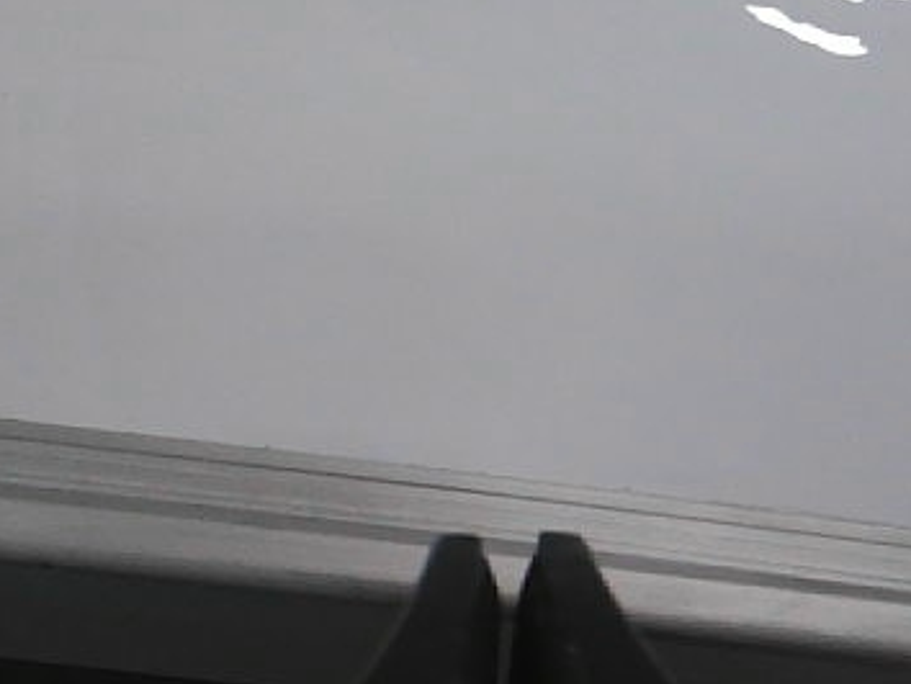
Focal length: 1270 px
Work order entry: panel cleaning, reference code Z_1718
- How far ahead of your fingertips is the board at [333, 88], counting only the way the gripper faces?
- Approximately 108 mm.
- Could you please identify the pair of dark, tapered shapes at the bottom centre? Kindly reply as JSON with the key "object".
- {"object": "gripper fingers"}
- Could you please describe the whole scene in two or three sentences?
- A smooth, plain grey-white panel fills most of the view, with a bright patch of glare near the top right. Below it runs a slightly tilted, grooved strip that looks metallic, with a dark area underneath. Two dark, tapered gripper fingers reach up from the bottom of the picture.
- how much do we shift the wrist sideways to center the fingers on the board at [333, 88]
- 28 mm to the left to line up with the board at [333, 88].
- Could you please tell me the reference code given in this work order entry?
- The reference code in the work order entry is Z_1718.
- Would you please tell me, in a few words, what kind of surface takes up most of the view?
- A smooth, glossy, pale panel
